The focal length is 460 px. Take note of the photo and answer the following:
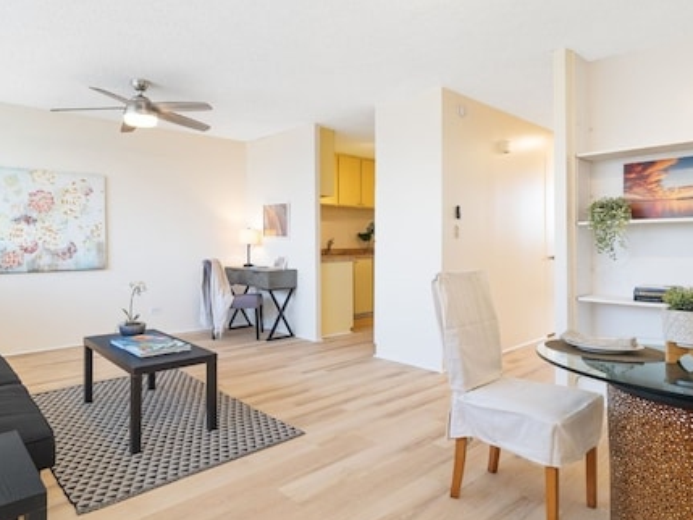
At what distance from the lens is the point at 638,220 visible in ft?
10.7

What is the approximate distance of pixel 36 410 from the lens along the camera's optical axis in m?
2.05

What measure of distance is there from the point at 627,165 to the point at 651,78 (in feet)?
2.06

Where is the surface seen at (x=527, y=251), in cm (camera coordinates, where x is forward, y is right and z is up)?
(527, 197, 11)

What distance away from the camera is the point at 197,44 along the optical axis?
120 inches

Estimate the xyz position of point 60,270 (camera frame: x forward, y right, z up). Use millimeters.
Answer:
(4631, -3045, -109)

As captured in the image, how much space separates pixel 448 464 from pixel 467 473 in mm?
107

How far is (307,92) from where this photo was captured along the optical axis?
13.6ft

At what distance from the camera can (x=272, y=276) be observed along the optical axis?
5275 mm

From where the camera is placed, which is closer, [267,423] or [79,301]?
[267,423]

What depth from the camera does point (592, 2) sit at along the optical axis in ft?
8.79

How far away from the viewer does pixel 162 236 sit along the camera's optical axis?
540cm

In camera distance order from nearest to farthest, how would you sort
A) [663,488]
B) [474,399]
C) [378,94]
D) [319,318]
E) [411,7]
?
[663,488] < [474,399] < [411,7] < [378,94] < [319,318]

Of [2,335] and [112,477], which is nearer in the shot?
[112,477]

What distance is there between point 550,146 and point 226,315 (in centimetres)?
436

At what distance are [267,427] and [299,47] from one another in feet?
8.42

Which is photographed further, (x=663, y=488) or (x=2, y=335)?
(x=2, y=335)

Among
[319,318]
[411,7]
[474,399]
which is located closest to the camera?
[474,399]

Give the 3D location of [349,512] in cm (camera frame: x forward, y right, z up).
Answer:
(204, 0, -109)

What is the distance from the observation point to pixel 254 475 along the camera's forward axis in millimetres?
2312

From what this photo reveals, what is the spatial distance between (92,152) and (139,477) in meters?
3.87

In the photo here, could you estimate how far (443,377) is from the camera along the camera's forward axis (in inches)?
158

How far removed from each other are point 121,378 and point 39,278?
1695mm
